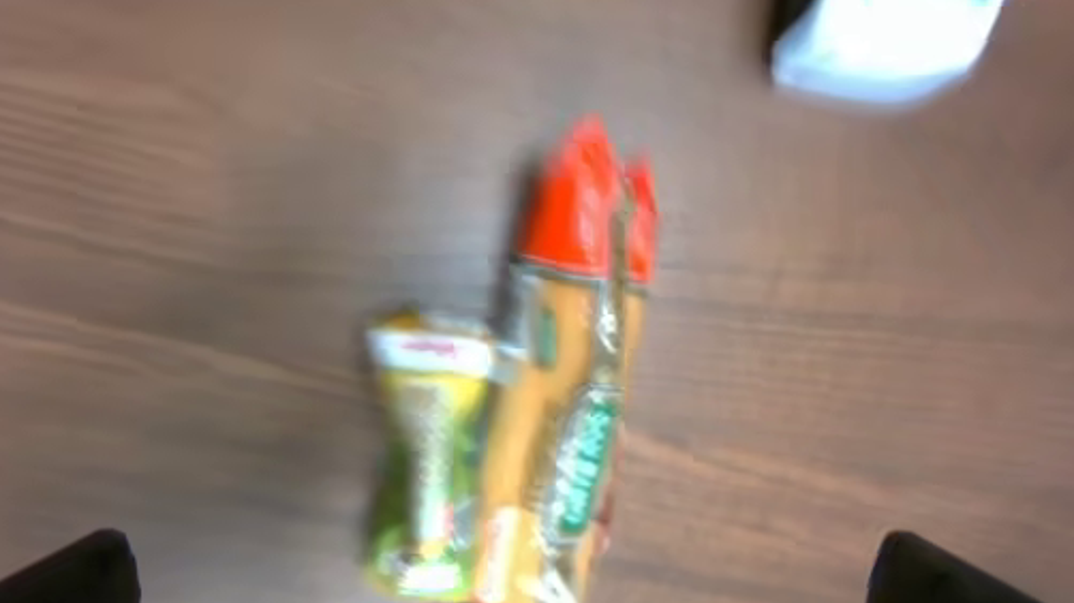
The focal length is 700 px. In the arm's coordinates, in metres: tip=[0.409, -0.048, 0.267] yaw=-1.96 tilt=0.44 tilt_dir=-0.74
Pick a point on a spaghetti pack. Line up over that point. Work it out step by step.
Spaghetti pack: pixel (568, 400)
Spot straight below the gripper: (410, 374)
Offset right in the image: about 0.075 m
Offset up in the image: about -0.014 m
Image right, in the arm's axes = (cos(yaw), sin(yaw)) = (cos(-1.96), sin(-1.96)) = (-0.379, -0.925)
Image up, in the arm's axes = (-sin(yaw), cos(yaw)) = (0.925, -0.379)
Move = offset right * image right + offset up * image up = 0.075 * (-0.379, -0.925) + (-0.014) * (0.925, -0.379) = (-0.041, -0.064) m
Goal = tip + move = (0.409, -0.048) + (-0.041, -0.064) = (0.368, -0.112) m
Distance to move = sqrt((-0.041)^2 + (-0.064)^2) = 0.076 m
Already lined up (within 0.02 m)? 0.076 >= 0.02, so no
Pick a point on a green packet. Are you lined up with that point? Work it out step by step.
Green packet: pixel (426, 452)
Spot straight below the gripper: (410, 374)
Offset right in the image: about 0.007 m
Offset up in the image: about -0.035 m
Image right, in the arm's axes = (cos(yaw), sin(yaw)) = (cos(-1.96), sin(-1.96)) = (-0.379, -0.925)
Image up, in the arm's axes = (-sin(yaw), cos(yaw)) = (0.925, -0.379)
Move = offset right * image right + offset up * image up = 0.007 * (-0.379, -0.925) + (-0.035) * (0.925, -0.379) = (-0.035, 0.007) m
Goal = tip + move = (0.409, -0.048) + (-0.035, 0.007) = (0.374, -0.041) m
Distance to move = sqrt((-0.035)^2 + 0.007^2) = 0.036 m
Lined up (within 0.02 m)? 0.036 >= 0.02, so no
